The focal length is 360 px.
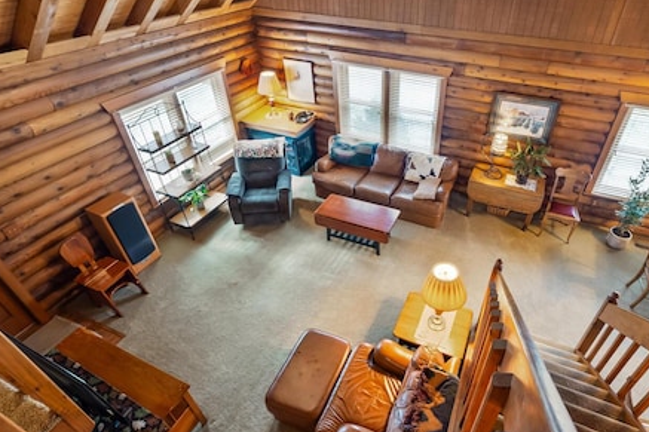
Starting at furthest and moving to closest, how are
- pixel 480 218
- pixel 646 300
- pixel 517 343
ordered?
pixel 480 218, pixel 646 300, pixel 517 343

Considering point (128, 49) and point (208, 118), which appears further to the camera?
point (208, 118)

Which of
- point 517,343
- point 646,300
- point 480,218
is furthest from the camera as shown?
point 480,218

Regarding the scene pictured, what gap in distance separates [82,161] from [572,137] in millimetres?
6098

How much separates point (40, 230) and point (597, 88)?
6578 millimetres

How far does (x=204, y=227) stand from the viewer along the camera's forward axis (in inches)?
226

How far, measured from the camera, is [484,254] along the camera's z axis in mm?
4730

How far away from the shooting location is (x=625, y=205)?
4.22 meters

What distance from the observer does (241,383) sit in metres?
3.74

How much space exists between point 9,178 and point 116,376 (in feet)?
7.37

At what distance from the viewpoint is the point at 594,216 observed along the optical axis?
16.1ft

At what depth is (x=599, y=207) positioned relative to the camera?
4.80 metres

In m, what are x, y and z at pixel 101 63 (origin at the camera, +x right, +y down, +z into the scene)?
(-2.43, -1.73, 4.48)

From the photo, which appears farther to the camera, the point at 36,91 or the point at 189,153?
the point at 189,153

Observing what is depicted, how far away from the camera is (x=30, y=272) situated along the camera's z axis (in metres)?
4.44

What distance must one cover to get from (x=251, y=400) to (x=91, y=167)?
3.22 metres

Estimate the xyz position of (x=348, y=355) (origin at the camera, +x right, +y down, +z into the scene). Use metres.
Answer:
(0.25, 1.24, 3.33)

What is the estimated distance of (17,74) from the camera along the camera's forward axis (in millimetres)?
3822

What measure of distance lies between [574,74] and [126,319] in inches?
237

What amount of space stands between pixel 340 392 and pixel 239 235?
3.06m

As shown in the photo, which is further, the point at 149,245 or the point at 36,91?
the point at 149,245

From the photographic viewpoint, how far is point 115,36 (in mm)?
4418

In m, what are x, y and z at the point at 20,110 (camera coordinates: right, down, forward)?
(-2.84, -1.03, 3.96)
